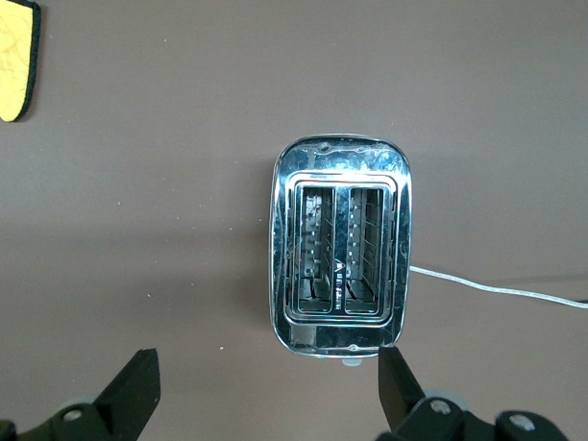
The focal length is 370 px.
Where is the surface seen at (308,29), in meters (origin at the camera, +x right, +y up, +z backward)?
(0.022, 0.289, -0.558)

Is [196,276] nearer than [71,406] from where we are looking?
No

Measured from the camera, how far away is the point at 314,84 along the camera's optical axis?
22.23 inches

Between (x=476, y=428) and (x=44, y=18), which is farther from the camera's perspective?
(x=44, y=18)

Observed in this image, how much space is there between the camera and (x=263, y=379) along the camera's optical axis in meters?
0.606

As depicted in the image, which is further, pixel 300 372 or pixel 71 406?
pixel 300 372

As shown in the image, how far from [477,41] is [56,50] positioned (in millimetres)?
643

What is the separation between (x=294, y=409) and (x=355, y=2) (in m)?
0.648

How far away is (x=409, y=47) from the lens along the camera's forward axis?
1.830ft

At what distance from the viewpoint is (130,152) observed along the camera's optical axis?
0.576 metres

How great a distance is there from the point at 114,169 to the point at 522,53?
2.129 feet

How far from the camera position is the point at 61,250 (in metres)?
0.586

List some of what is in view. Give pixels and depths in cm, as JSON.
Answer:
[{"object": "toaster", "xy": [339, 247], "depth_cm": 40.6}]

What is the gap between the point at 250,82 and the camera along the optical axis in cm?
56.6

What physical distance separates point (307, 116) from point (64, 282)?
18.39 inches

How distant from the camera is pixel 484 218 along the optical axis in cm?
57.7

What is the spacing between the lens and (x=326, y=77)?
56.3 cm

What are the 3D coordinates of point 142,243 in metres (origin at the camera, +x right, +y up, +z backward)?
(-0.239, -0.036, -0.586)
